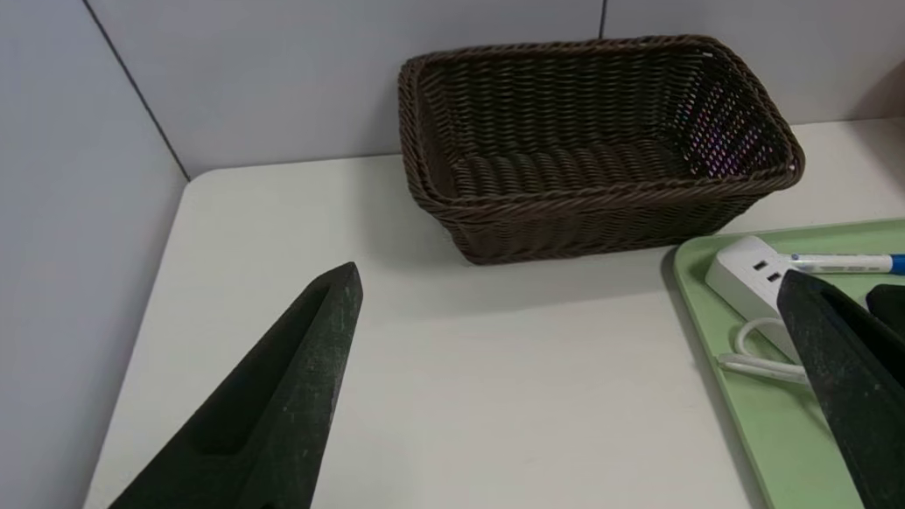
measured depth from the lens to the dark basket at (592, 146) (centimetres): 55.8
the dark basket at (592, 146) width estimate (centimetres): 19.0
